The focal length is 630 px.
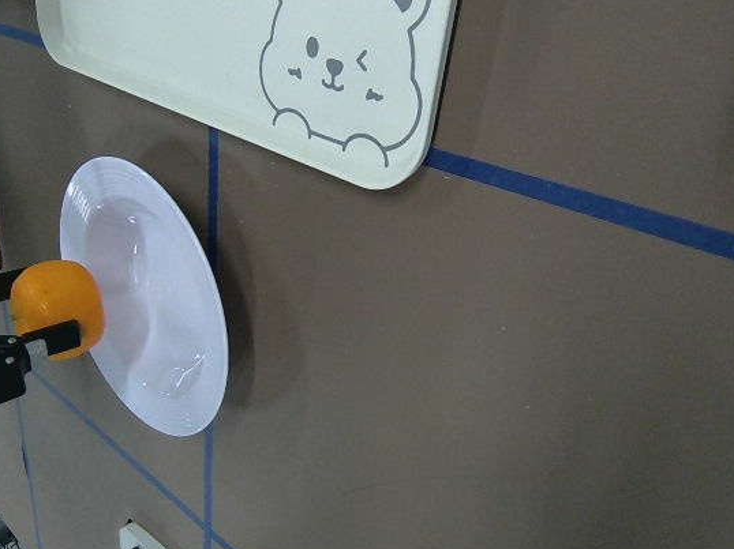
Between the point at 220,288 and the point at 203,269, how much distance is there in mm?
58

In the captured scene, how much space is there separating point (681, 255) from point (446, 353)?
132 mm

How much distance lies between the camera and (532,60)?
271 millimetres

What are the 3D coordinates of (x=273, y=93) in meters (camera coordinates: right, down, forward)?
(-0.055, -0.107, 0.371)

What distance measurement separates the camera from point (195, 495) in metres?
0.574

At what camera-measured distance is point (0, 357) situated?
15.31 inches

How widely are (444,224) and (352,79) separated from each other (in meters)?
0.090

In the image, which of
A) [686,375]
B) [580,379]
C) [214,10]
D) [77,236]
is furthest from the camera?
[77,236]

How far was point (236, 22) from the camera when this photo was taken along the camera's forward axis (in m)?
0.374

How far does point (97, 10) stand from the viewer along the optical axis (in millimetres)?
463

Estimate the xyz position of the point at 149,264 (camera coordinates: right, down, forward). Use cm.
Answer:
(-17.4, -0.8, 50.1)

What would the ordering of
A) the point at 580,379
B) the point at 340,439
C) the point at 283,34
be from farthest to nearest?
the point at 340,439 → the point at 283,34 → the point at 580,379

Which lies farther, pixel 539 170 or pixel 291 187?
pixel 291 187

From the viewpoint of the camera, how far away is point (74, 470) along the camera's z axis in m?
0.760

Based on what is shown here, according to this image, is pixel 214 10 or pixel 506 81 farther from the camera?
pixel 214 10

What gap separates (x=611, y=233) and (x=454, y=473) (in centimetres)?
17.1

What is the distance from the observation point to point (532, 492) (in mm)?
333

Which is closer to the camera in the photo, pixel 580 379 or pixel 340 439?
pixel 580 379

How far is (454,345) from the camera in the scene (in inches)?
13.36

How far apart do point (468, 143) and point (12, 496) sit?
98.3 cm

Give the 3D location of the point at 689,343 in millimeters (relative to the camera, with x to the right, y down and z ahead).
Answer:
(133, 29, 262)

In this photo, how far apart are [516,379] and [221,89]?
25.2cm

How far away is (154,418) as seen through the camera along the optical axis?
1.673 feet
